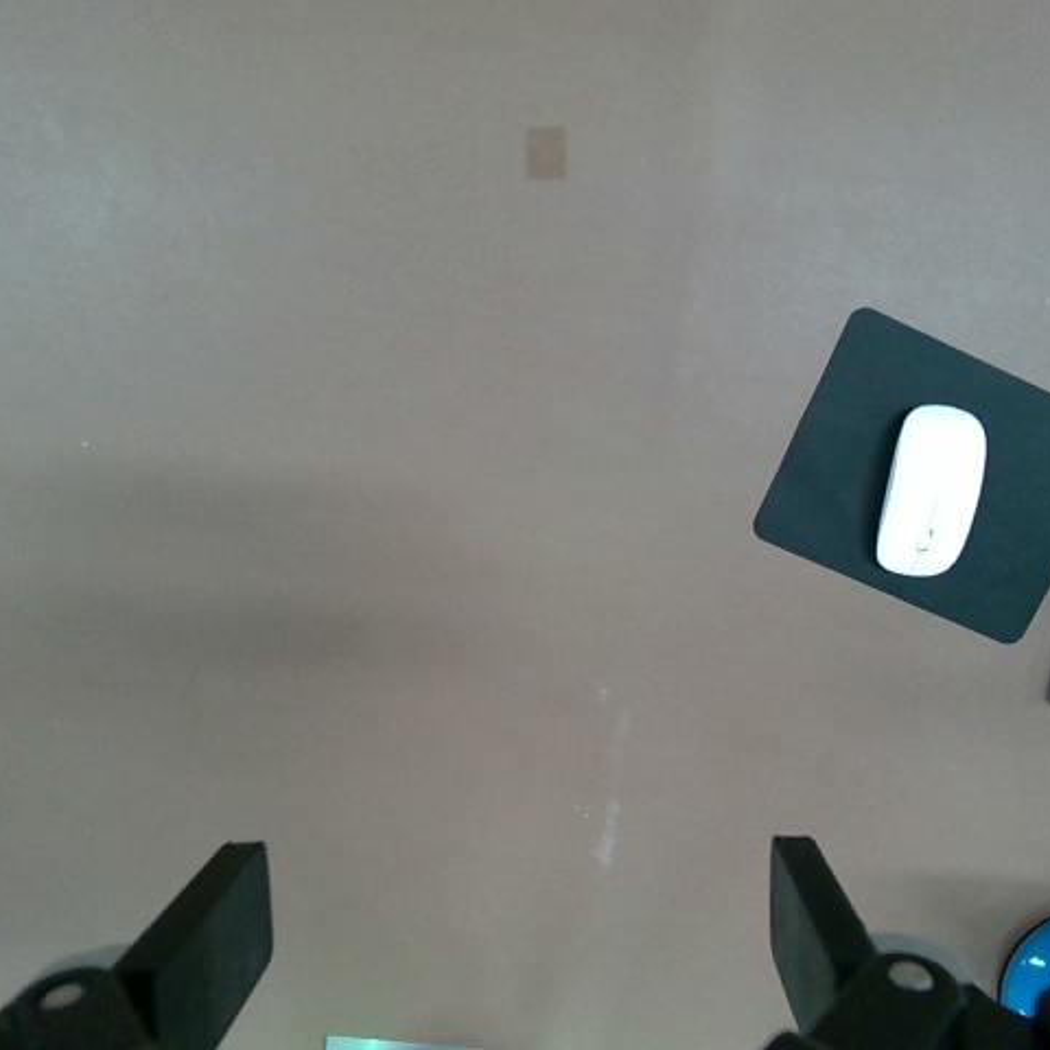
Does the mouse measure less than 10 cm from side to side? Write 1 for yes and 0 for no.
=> 1
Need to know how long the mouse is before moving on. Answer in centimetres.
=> Around 11.2 cm long.
